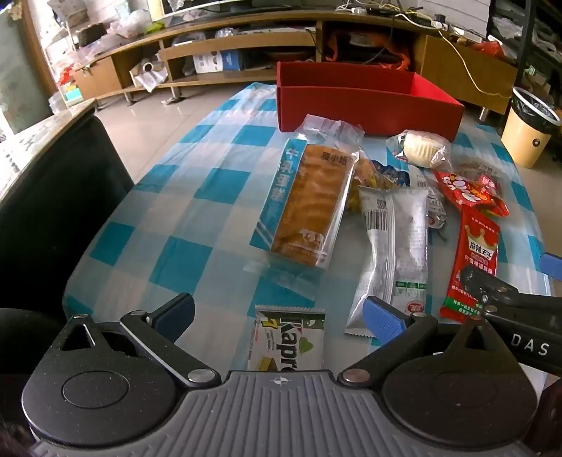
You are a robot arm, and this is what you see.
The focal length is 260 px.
Tell me if the spot at 115,223 is nearer to the camera than 10 cm. nope
Distance from the spot at 183,45 to the spot at 87,201? roughly 97.0 cm
I'd like the distance from the camera to the spot at 489,239. roughly 21.8 cm
Give the depth of the spot at 239,268 relative to the camera. roughly 24.1 cm
What's the camera's distance to the spot at 183,45? roughly 84.1 cm
How far back from the lens is the spot at 436,431? roughly 3.5 cm
